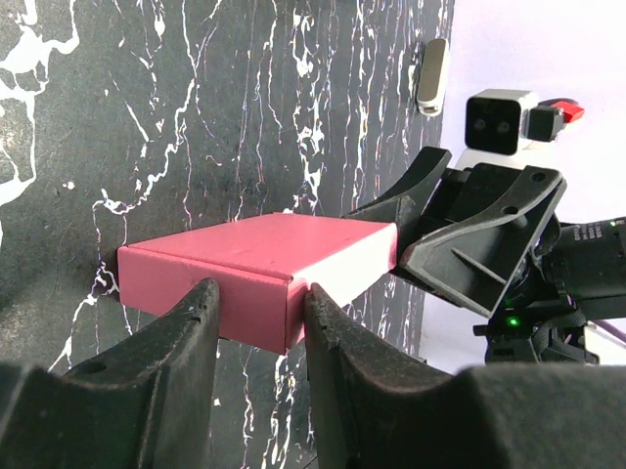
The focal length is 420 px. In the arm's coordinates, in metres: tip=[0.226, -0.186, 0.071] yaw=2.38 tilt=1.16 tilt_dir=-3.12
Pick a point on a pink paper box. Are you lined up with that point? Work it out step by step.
Pink paper box: at (266, 254)
Going straight down, the gripper lands at: (134, 265)
Gap right in the picture ≈ 0.014 m
Gap up in the picture ≈ 0.009 m
Picture right, in the arm's axes = (cos(yaw), sin(yaw)) = (cos(2.38), sin(2.38)) = (-0.724, 0.690)
Picture up, in the arm's axes = (-sin(yaw), cos(yaw)) = (-0.690, -0.724)
Move = gap right * picture right + gap up * picture up = 0.014 * (-0.724, 0.690) + 0.009 * (-0.690, -0.724) = (-0.016, 0.003) m
Goal = tip + move = (0.226, -0.186) + (-0.016, 0.003) = (0.210, -0.183) m
Distance to move = sqrt((-0.016)^2 + 0.003^2) = 0.016 m
Lined up (within 0.02 m)? 0.016 < 0.02, so yes
